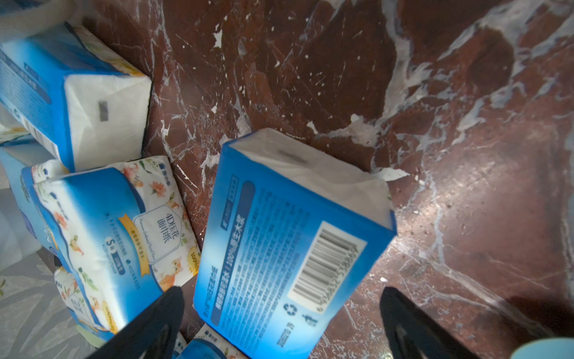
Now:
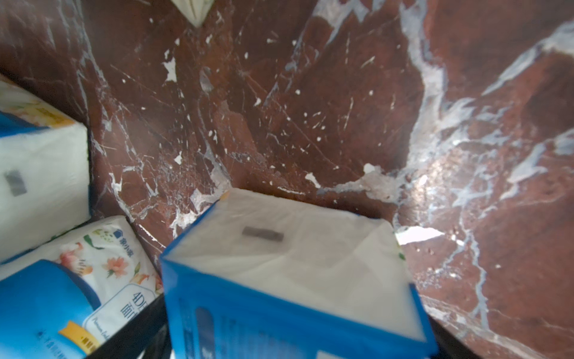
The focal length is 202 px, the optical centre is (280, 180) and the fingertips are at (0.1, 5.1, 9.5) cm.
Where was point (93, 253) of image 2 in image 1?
[144, 174]
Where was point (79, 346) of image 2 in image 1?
[129, 234]
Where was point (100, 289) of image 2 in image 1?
[146, 200]
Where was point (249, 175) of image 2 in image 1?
[265, 122]
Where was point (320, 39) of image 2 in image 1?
[325, 18]
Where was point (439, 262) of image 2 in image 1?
[405, 200]
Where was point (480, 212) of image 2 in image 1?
[437, 156]
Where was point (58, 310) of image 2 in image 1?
[119, 204]
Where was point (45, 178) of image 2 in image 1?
[121, 113]
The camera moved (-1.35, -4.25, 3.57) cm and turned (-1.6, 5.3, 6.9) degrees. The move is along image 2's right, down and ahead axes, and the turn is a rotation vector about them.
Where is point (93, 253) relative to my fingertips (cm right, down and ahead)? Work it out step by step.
Match in image 1: (144, 174)
Lens distortion: small, but non-square pixels can throw off triangulation
Estimated depth ≈ 14.4 cm
Right of the camera ≈ -13.4 cm
Down from the camera ≈ 4.9 cm
From the fingertips = (right, down, depth) − fingertips = (-13.4, 4.9, 14.4) − (0.1, 5.1, 9.5) = (-13.5, -0.2, 4.9) cm
Would closing now pinch that exact spot? no
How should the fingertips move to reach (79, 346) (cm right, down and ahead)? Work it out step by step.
Match in image 1: (129, 234)
Lens distortion: small
Without the rotation = (129, 234) rotated by (1.6, -5.3, -6.9) degrees = (107, 252)
Shift in y = 252 − 346 = -94 px
Pixels from centre = 252 − 180 = 72 px
Depth = (focal length × move down − pixels from centre × move ahead) ÷ shift = (202 × (-4.25) − 72 × 3.57) ÷ (-94) = (-858.5 − 257.04) ÷ (-94) = -1115.54 ÷ (-94) = 11.9 cm
Right of the camera ≈ -11.9 cm
Down from the camera ≈ 9.2 cm
From the fingertips = (right, down, depth) − fingertips = (-11.9, 9.2, 11.9) − (0.1, 5.1, 9.5) = (-12.0, 4.1, 2.4) cm
Would closing now pinch that exact spot? no
